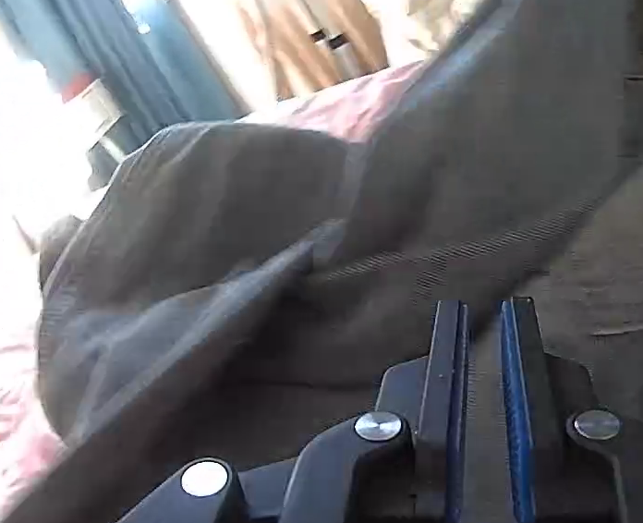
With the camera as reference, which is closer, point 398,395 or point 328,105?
point 398,395

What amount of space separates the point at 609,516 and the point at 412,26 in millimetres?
1020

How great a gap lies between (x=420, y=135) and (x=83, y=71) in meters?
1.989

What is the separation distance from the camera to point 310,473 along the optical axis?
0.246ft

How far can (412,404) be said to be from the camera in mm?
94

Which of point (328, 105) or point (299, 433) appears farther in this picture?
point (328, 105)

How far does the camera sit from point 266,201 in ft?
0.612

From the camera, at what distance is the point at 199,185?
0.641ft

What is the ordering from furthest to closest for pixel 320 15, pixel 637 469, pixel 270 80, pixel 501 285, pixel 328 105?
1. pixel 270 80
2. pixel 320 15
3. pixel 328 105
4. pixel 501 285
5. pixel 637 469

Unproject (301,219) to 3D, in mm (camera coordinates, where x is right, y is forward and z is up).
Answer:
(-6, 184, 13)

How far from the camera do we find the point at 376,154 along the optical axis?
172 millimetres

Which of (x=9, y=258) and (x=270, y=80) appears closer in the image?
(x=9, y=258)

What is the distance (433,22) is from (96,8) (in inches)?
50.36

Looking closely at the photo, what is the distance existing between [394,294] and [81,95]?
1854 millimetres

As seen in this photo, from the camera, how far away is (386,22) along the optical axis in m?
1.046

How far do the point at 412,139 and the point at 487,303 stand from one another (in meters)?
0.055

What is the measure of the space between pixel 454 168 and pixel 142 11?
1.751m

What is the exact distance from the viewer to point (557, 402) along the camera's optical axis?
0.280ft

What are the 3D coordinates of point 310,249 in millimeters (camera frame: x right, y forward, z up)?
(-3, 169, 3)

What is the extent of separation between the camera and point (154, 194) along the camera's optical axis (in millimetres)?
202

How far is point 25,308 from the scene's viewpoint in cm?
62.4

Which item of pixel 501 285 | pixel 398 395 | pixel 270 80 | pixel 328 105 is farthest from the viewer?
pixel 270 80

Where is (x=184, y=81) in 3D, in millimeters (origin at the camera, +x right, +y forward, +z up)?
(-470, 1758, 559)
